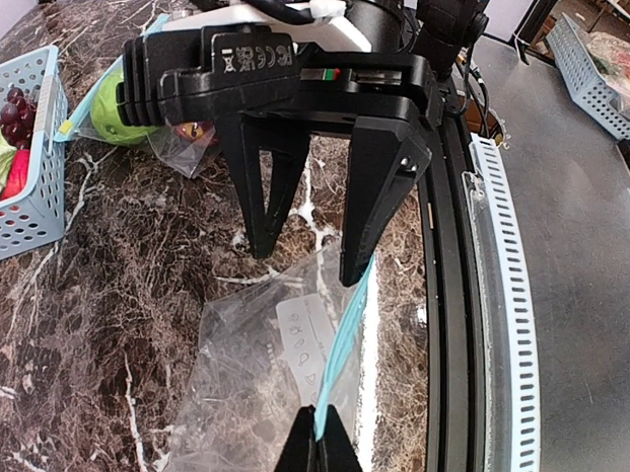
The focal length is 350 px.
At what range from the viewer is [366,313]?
0.28m

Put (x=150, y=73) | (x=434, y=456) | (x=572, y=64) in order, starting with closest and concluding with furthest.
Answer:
(x=150, y=73), (x=434, y=456), (x=572, y=64)

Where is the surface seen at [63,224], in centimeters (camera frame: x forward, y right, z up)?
(25.7, -22.7, 1.0)

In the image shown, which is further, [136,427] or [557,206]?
[557,206]

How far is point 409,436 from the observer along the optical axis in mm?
238

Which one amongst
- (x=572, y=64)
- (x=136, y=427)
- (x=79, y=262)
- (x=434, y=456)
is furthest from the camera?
(x=572, y=64)

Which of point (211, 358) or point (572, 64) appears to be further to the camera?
point (572, 64)

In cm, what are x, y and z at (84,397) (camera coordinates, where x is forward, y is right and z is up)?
(20.7, -17.7, -12.5)

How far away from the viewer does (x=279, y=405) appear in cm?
23.6

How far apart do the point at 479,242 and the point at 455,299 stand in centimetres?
7.1

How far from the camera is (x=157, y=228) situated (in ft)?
0.92

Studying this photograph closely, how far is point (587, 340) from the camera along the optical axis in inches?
11.74

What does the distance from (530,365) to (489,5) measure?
2.097ft

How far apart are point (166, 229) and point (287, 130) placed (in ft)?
0.52

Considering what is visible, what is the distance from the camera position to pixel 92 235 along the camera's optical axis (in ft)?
0.87

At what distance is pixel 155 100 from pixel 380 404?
25.5 centimetres

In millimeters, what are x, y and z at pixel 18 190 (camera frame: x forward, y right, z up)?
(209, -240, 37)

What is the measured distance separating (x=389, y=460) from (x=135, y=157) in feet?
1.16

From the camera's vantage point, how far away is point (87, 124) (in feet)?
0.88

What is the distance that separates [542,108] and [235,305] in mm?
564

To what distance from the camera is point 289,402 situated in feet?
0.78

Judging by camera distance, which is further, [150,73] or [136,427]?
[136,427]

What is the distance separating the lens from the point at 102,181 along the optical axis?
0.29 m
